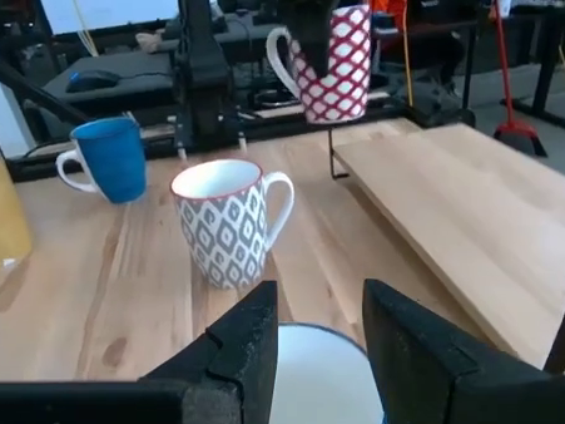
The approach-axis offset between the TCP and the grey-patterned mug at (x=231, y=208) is 23 cm.
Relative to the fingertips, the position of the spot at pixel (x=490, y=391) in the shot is lower.
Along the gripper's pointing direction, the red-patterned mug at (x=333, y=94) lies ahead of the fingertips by 34 cm.
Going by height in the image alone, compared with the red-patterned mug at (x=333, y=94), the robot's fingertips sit lower.
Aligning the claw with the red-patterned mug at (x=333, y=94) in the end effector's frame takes 4 cm to the right and 4 cm up.
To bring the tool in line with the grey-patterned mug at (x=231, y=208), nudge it left.
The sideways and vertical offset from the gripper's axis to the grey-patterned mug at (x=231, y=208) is 6 cm to the left and 5 cm down.
